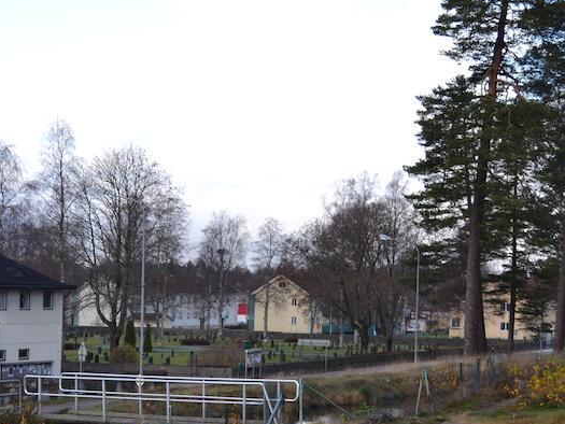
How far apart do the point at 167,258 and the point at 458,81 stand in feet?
113

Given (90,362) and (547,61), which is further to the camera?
(90,362)

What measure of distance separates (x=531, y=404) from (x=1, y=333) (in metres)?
25.4

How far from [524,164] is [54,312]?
22.3m

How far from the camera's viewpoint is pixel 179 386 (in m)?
36.6

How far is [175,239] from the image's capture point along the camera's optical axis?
63.9 meters

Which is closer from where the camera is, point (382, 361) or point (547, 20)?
point (547, 20)

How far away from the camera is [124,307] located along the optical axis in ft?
172

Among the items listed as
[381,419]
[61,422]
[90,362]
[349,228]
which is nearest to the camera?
[381,419]

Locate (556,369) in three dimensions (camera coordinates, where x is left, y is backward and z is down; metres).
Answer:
(-7.38, -24.84, 4.25)

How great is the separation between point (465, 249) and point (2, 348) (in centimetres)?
2412

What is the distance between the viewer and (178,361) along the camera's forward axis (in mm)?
55503

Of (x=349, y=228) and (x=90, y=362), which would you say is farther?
(x=349, y=228)

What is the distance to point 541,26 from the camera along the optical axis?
3619 cm

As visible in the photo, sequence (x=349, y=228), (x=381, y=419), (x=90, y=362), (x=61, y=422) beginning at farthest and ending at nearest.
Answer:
1. (x=349, y=228)
2. (x=90, y=362)
3. (x=61, y=422)
4. (x=381, y=419)

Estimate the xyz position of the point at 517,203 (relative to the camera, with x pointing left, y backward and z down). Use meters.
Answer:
(-8.78, -34.86, -0.28)

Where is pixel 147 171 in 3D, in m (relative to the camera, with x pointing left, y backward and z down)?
(8.03, -54.45, -2.40)

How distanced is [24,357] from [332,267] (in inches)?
1051

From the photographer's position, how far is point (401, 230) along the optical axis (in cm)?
6782

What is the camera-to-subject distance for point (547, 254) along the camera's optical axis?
161 ft

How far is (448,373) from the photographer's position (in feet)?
108

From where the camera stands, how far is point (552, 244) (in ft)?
156

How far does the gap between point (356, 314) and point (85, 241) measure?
18951 millimetres
